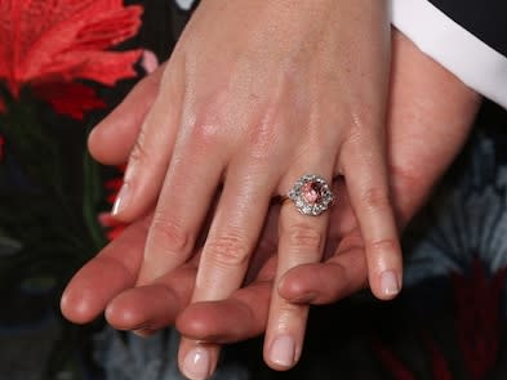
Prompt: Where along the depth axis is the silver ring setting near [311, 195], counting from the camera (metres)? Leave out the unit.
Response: 0.438

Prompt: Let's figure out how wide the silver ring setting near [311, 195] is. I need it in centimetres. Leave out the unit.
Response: 1.5

